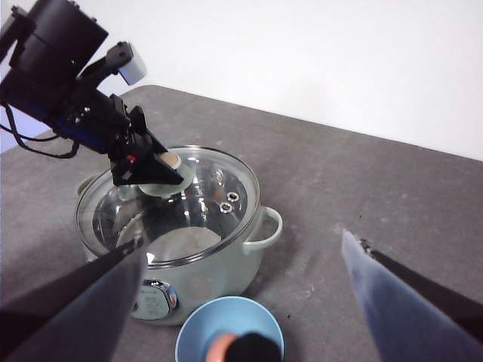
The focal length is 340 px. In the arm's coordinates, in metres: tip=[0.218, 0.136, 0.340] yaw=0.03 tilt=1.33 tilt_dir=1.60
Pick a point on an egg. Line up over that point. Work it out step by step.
Egg: at (216, 351)
Going straight down, the gripper lands: below the picture
Offset right in the picture: about -0.029 m
Offset up in the picture: about 0.121 m
Picture right, in the arm's axes = (cos(yaw), sin(yaw)) = (cos(0.03), sin(0.03)) = (1.000, 0.030)
Picture up, in the arm's axes = (-sin(yaw), cos(yaw)) = (-0.030, 1.000)
Move = offset right * picture right + offset up * picture up = -0.029 * (1.000, 0.030) + 0.121 * (-0.030, 1.000) = (-0.033, 0.120) m
New position = tip + move = (0.218, 0.136) + (-0.033, 0.120) = (0.185, 0.256) m
Distance to move = sqrt((-0.033)^2 + 0.120^2) = 0.124 m
Already lined up (within 0.02 m)? 0.124 >= 0.02, so no
